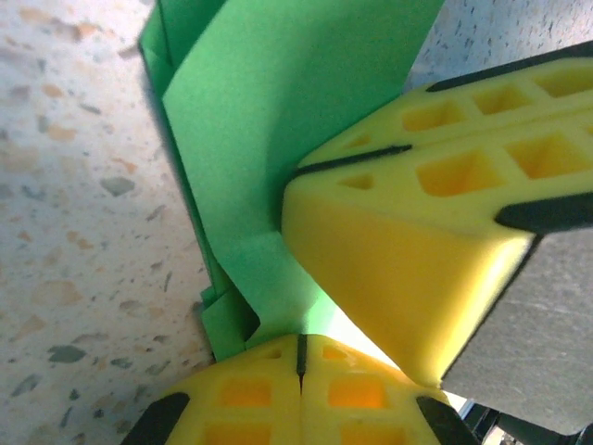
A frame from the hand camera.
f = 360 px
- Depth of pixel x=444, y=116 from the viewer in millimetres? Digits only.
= 71
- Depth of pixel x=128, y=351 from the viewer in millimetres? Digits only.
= 60
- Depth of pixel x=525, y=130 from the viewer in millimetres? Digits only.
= 55
